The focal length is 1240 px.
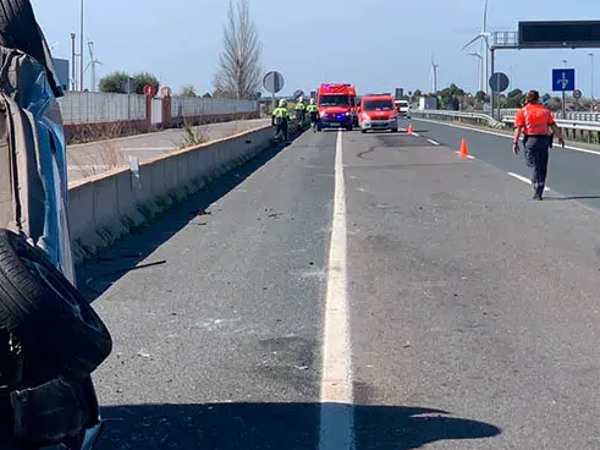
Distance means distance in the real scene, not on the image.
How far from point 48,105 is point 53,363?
1868 mm

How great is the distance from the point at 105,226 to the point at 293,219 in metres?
4.10

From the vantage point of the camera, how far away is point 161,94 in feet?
228

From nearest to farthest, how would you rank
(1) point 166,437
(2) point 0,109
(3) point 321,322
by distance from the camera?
(2) point 0,109
(1) point 166,437
(3) point 321,322

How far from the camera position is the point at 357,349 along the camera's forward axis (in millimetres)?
9255

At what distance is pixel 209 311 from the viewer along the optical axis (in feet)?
35.4

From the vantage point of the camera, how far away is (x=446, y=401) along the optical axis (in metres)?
7.69

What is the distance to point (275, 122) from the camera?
2071 inches

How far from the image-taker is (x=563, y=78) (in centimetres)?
6248

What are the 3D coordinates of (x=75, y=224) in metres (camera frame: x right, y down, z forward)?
(-2.47, -0.01, 13.55)

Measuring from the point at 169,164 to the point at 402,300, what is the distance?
35.5 feet

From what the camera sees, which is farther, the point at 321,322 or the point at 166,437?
the point at 321,322

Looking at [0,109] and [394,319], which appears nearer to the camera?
[0,109]

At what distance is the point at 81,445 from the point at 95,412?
327mm

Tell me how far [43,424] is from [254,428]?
2.60m

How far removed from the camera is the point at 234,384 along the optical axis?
318 inches

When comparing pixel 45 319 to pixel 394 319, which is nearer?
pixel 45 319

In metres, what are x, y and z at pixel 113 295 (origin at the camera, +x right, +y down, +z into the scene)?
(-1.76, 0.66, 11.67)

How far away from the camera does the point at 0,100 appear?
5719 mm

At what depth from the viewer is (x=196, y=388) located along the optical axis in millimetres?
7962

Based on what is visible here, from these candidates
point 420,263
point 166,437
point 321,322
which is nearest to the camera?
point 166,437

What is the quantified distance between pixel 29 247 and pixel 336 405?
3179mm

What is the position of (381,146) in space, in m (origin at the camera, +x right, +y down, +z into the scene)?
(2.99, -2.90, 46.36)
